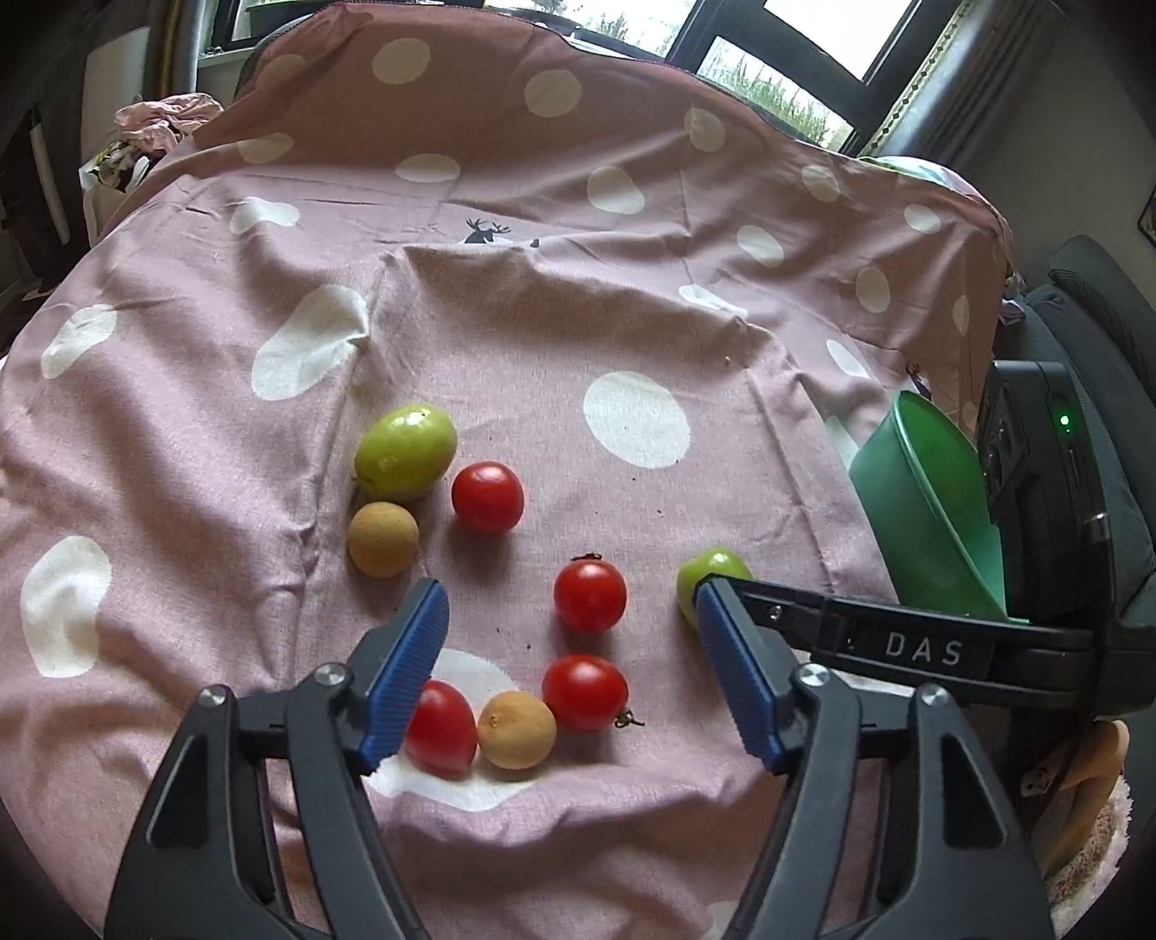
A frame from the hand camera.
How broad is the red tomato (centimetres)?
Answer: 2.8
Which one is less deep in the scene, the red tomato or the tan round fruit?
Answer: tan round fruit
